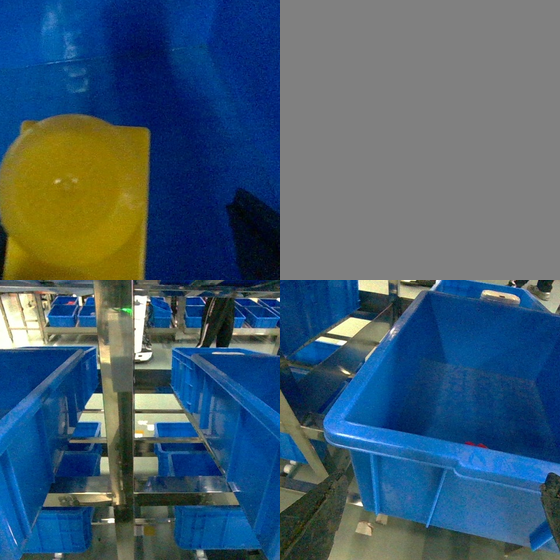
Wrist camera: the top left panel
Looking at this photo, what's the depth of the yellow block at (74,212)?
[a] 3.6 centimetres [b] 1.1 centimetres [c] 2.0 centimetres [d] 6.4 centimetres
[d]
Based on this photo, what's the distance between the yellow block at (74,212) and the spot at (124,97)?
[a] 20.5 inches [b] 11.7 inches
[b]
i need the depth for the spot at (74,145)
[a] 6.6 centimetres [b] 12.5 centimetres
[a]
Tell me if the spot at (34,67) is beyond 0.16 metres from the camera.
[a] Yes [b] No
[a]
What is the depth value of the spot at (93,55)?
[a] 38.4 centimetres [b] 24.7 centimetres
[a]
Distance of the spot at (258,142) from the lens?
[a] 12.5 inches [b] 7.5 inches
[a]
